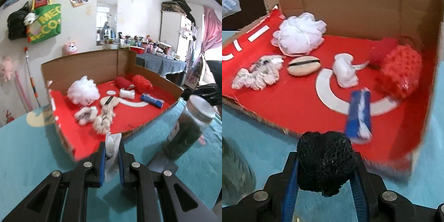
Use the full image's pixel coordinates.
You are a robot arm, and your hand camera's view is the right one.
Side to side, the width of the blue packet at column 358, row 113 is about 2.7 centimeters.
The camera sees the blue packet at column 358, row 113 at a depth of 22.3 centimeters.
